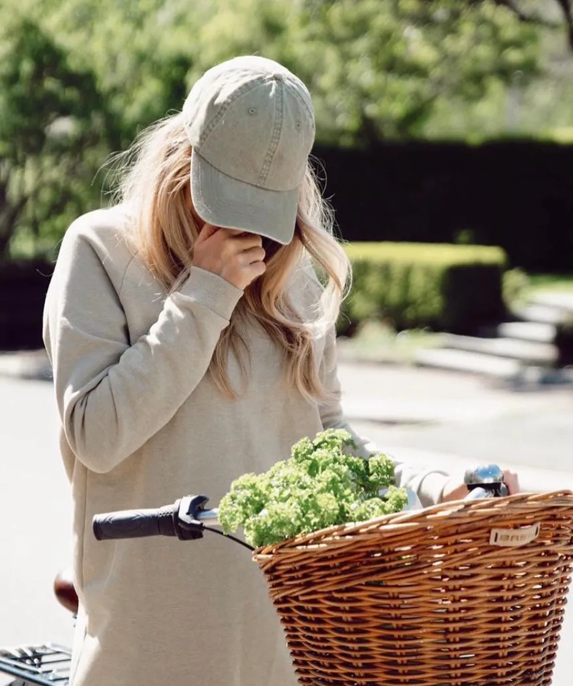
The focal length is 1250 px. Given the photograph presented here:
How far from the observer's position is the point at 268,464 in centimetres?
226

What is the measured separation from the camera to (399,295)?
18.6 metres

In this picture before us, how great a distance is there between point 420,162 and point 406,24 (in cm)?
719

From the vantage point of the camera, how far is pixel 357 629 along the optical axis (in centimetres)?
171

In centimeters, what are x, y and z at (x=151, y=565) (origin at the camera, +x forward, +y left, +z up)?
(217, 23, -39)

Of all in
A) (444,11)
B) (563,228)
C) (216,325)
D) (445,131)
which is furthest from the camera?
(445,131)

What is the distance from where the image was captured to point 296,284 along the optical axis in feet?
8.15

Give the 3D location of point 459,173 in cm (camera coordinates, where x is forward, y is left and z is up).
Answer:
(2419, -335, 327)

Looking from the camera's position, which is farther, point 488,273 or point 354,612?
point 488,273

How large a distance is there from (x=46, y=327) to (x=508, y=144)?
22810 millimetres

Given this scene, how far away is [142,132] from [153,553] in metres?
0.90

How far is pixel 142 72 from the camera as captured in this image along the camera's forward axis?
824 inches

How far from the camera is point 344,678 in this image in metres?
1.73

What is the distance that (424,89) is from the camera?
24.7 m

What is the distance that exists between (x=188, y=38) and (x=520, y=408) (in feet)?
38.2

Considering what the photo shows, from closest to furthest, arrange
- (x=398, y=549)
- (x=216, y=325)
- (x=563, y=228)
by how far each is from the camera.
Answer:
(x=398, y=549) → (x=216, y=325) → (x=563, y=228)

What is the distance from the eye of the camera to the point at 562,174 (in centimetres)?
2458

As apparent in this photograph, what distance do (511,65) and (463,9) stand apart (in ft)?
27.0

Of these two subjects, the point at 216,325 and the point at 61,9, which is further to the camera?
the point at 61,9

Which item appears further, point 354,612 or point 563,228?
point 563,228

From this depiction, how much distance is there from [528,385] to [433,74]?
10.8 metres

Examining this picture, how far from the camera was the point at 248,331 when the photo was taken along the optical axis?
91.4 inches

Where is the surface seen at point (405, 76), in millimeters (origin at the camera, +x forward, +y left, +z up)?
(22743, -2169, 4845)
